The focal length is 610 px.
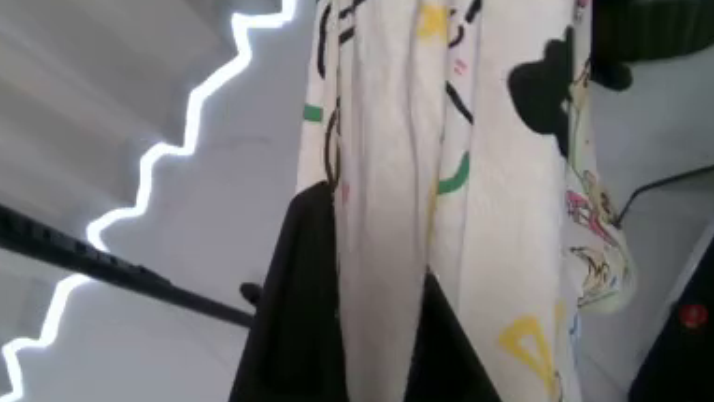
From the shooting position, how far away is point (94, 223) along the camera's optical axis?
4.426 ft

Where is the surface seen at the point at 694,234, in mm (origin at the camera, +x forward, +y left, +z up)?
(779, -402, -42)

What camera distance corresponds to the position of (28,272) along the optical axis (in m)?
1.259

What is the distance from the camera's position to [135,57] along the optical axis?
1230mm

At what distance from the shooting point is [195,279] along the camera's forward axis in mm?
1264

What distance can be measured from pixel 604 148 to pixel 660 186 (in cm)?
27.2

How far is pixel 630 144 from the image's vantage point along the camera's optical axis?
1.092m

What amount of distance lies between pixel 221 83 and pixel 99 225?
0.438 m

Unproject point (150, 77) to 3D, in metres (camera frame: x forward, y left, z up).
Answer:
(1.279, 0.447, 0.266)

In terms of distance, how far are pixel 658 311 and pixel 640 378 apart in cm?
8.4

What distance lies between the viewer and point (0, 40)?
1.003m

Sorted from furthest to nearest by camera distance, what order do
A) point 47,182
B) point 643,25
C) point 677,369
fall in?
point 47,182 > point 643,25 > point 677,369

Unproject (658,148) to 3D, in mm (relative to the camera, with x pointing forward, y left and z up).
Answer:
(1077, -497, 85)

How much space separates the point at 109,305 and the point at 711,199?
1.128 m

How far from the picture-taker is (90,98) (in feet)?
3.902

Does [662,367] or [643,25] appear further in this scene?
[643,25]

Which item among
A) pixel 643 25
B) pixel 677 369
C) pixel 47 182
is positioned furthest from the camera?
pixel 47 182

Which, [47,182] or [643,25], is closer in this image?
[643,25]

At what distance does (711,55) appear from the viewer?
1.107 meters

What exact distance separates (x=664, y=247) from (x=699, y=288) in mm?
61

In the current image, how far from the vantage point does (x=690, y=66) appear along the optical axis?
1.108 meters

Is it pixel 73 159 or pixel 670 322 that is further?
pixel 73 159

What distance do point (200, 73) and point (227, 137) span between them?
15.9cm
